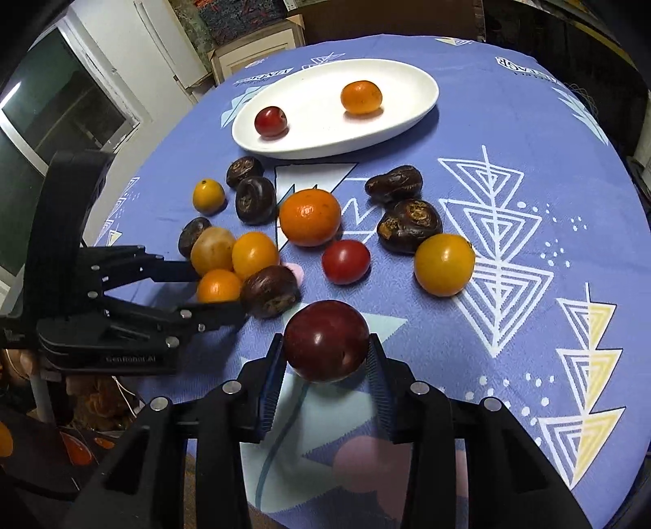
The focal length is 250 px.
Operator: Next: depth of the surface at (140,173) minus depth of the surface at (329,355). (in metres)
Robot: 0.289 m
Operator: Next: depth of the surface at (465,319) minus depth of the dark red tomato @ (326,340). (in metres)
Robot: 0.035 m
Operator: Next: depth of the surface at (146,293) minus depth of the surface at (207,359). (in metres)
Robot: 0.054 m
Operator: Check whether the distance from the camera to the surface at (460,340) exceeds 0.3 m. Reply YES or NO.
Robot: NO
Operator: the depth at the surface at (206,314) in metres?
Robot: 0.139 m
Operator: Give the 3D distance separating the surface at (207,359) and the dark red tomato @ (326,340). (in metres)
Robot: 0.121 m
Operator: What is the distance between the surface at (460,340) and the surface at (206,314), measured point to point in metres?
Robot: 0.155 m
